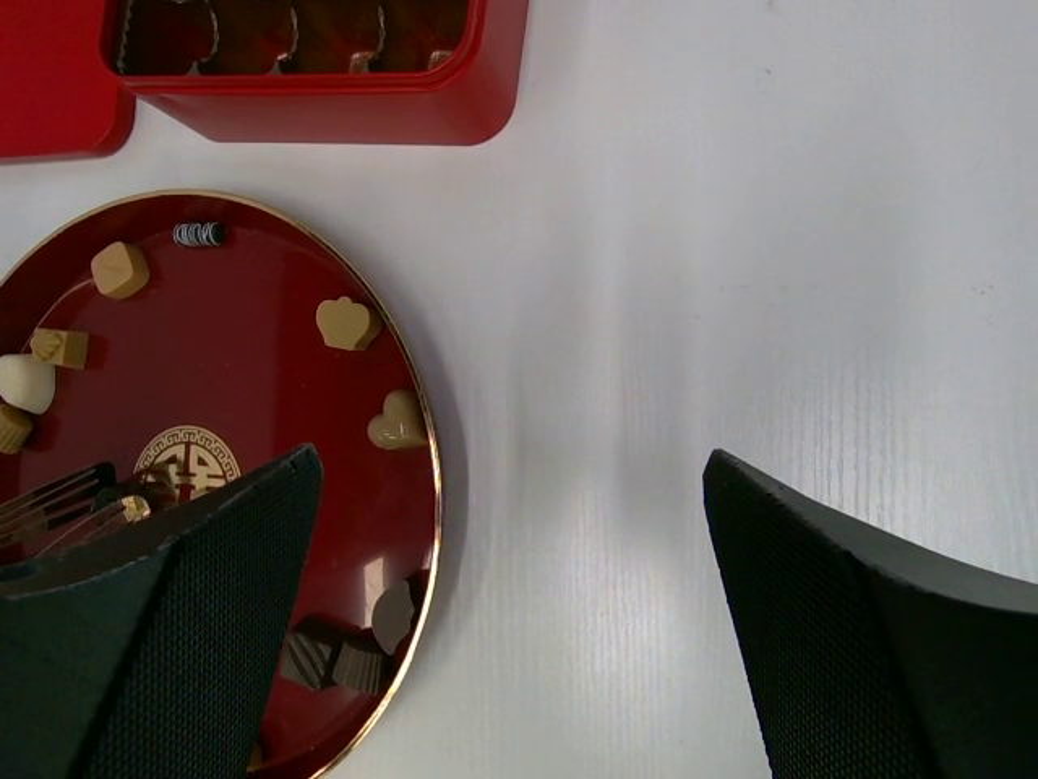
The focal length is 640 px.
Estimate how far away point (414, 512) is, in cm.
29.1
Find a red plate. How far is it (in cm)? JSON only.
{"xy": [218, 349], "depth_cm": 32.6}
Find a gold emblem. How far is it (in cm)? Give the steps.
Pixel: (188, 458)
Endpoints: (171, 491), (212, 434)
Size in the image = √((212 − 171)² + (491 − 434)²) = 70 px
Physical size ≈ 3.8 cm
Depth = focal length × physical size ÷ size in the image = 640 × 3.8 ÷ 70 = 34.7 cm
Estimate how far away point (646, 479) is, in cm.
27.1
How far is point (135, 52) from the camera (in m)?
0.295
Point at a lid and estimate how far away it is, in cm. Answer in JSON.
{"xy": [67, 106], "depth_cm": 35.8}
